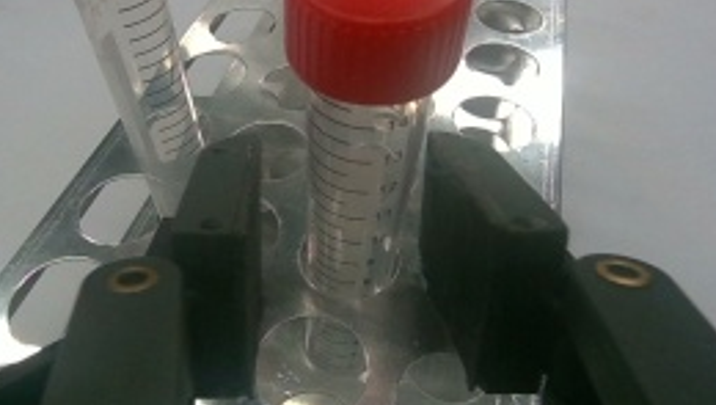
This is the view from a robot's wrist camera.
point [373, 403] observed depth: 8.5 centimetres
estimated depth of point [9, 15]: 29.2 centimetres
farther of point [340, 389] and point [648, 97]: point [648, 97]
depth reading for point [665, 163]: 24.6 centimetres
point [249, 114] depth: 13.9 centimetres
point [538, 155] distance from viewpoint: 13.5 centimetres
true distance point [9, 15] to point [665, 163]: 31.5 centimetres
